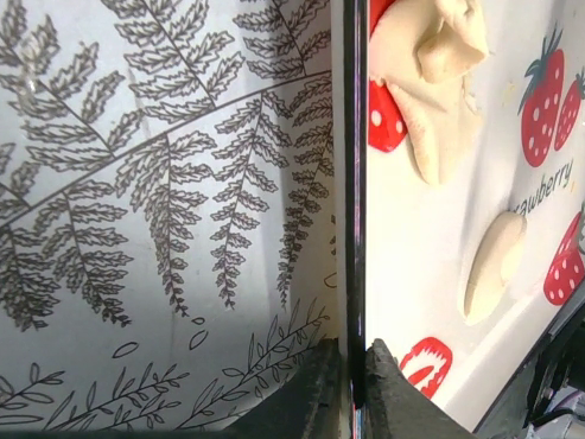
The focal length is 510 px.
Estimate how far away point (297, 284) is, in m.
0.129
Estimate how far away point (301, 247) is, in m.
0.126
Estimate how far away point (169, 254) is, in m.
0.095
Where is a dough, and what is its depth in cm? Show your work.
Location: (498, 255)
Endpoints: (471, 324), (515, 214)
Apparent size = √((515 − 471)² + (324 − 214)²) = 118 px
Actual size ≈ 5.4 cm
Depth = focal length × actual size / apparent size = 510 × 5.4 / 118 = 23.3 cm
